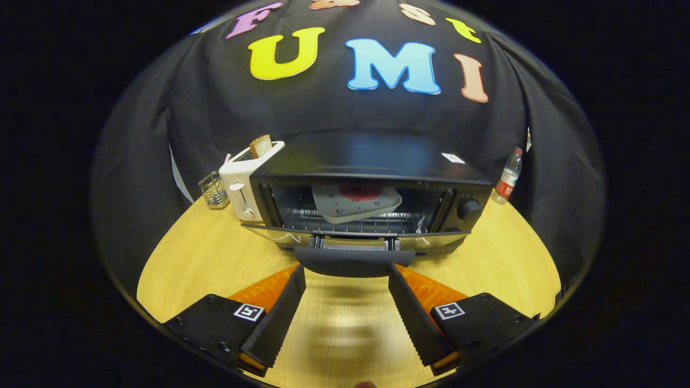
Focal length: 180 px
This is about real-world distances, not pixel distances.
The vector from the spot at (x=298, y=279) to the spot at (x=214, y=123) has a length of 83 cm.
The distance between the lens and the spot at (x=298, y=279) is 13 cm.
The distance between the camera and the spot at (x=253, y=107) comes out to 53 cm.
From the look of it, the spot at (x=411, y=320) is 8 cm from the camera.
